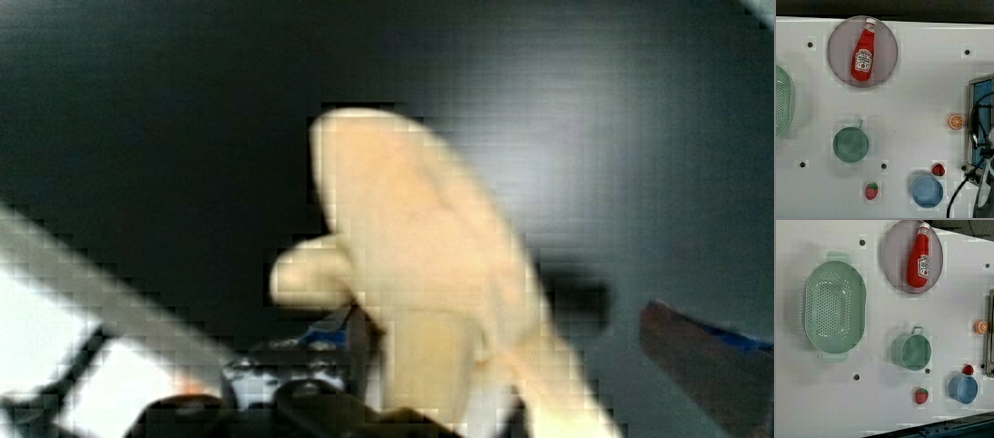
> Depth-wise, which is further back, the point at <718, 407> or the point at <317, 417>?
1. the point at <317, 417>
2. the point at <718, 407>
2.
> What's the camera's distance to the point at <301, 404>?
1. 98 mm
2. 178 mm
1.
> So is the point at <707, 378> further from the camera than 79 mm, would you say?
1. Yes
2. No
1.
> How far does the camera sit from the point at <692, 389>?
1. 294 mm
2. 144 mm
2.
